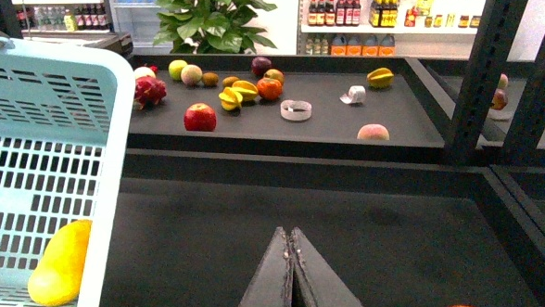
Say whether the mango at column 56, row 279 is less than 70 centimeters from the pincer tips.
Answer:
yes
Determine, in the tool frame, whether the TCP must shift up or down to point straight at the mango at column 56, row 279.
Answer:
down
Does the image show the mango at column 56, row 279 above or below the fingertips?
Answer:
below
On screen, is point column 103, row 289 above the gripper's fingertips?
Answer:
no
